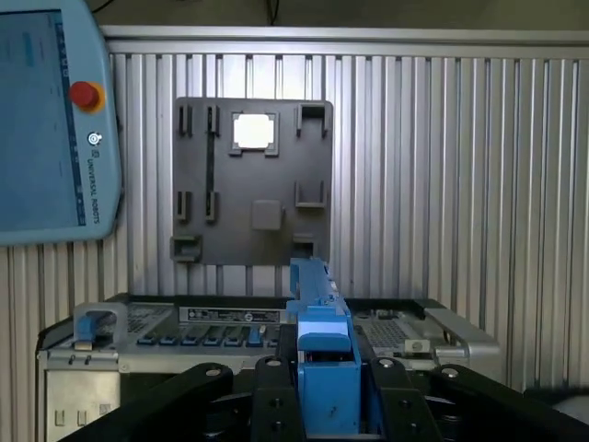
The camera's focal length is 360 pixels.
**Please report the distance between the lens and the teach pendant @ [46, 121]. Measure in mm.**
About 436 millimeters.

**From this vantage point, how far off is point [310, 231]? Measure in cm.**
I'd say 48.0 centimeters.

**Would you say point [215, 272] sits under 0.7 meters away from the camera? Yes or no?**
Yes.

